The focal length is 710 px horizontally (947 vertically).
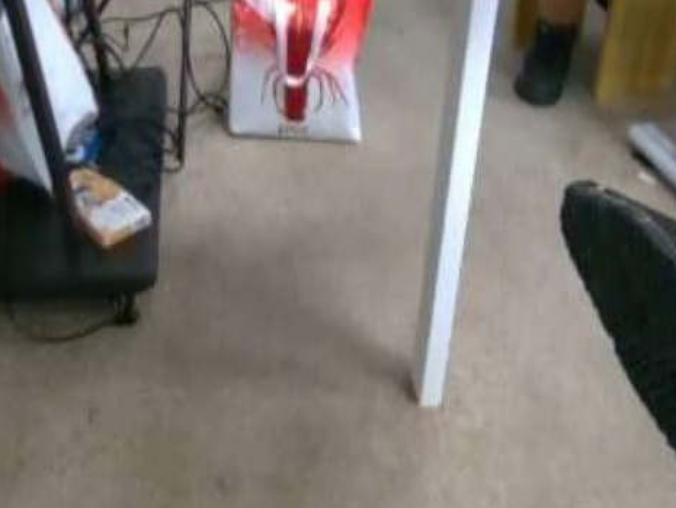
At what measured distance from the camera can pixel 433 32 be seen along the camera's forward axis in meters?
2.063

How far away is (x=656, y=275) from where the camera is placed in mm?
105

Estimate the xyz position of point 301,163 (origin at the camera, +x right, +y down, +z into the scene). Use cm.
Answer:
(-7.8, -13.9, 145.6)

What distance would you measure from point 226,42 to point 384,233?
755 millimetres

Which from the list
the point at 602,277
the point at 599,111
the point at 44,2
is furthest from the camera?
the point at 599,111

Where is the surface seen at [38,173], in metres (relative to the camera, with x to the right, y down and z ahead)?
(-0.484, -0.095, 1.081)

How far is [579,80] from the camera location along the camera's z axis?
1878 mm

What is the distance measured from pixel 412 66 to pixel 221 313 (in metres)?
0.959

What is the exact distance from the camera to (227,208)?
1313 mm

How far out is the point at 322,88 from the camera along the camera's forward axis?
1481mm

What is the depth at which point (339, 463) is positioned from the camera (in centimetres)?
91.3

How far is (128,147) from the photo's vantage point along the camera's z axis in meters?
1.272

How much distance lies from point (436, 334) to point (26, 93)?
64.1 centimetres

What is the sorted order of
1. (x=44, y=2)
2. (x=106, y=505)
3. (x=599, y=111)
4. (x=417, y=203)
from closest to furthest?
(x=106, y=505) → (x=44, y=2) → (x=417, y=203) → (x=599, y=111)

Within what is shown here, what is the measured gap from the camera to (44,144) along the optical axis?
0.977 m

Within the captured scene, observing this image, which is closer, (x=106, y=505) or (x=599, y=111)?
(x=106, y=505)

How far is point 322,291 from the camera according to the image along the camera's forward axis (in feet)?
3.807

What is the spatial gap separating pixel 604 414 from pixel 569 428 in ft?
0.187

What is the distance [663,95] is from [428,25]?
0.624 m

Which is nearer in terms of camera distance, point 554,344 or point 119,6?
point 554,344

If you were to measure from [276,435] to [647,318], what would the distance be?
85.7cm

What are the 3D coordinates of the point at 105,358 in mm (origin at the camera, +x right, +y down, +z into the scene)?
(-337, 116, 1000)

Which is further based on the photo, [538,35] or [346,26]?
[538,35]
